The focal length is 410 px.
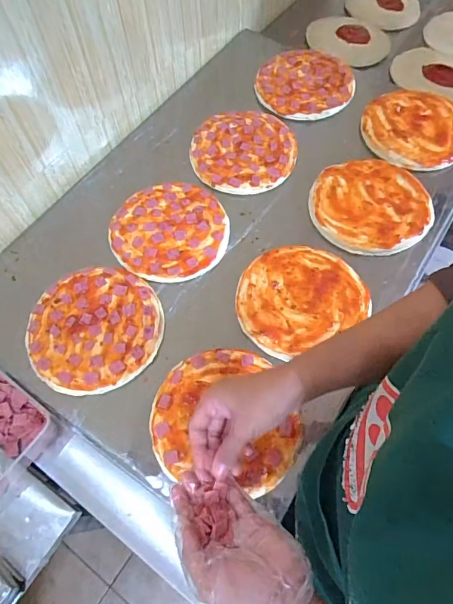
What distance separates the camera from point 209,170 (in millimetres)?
753

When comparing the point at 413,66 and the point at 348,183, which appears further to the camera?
the point at 413,66

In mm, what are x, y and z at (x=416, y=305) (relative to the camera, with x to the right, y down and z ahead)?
(176, 3, 376)

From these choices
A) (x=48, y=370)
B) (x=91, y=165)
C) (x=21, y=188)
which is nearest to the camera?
(x=48, y=370)

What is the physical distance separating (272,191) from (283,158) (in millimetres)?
73

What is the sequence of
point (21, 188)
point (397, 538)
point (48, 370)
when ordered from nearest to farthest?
point (397, 538)
point (48, 370)
point (21, 188)

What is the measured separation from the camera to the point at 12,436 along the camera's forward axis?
571mm

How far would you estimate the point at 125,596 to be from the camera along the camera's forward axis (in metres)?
1.114

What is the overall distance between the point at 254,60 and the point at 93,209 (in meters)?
0.520

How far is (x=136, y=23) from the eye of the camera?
0.692 meters

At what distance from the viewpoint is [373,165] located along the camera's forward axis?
748 mm

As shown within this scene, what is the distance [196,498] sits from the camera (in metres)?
0.427

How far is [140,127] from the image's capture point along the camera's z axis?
2.667ft

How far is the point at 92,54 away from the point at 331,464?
68.8 centimetres

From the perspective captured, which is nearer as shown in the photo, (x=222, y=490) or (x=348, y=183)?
(x=222, y=490)

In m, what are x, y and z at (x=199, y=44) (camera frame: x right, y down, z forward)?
(-0.056, -0.540, 0.853)

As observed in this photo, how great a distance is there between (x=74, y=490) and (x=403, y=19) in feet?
4.375

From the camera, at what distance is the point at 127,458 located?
1.789 feet

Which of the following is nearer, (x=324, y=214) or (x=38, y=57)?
(x=38, y=57)

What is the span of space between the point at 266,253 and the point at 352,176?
0.228 metres

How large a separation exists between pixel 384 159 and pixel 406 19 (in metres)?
0.624

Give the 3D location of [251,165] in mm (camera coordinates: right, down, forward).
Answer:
(47, -251, 748)

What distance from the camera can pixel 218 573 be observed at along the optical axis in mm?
354
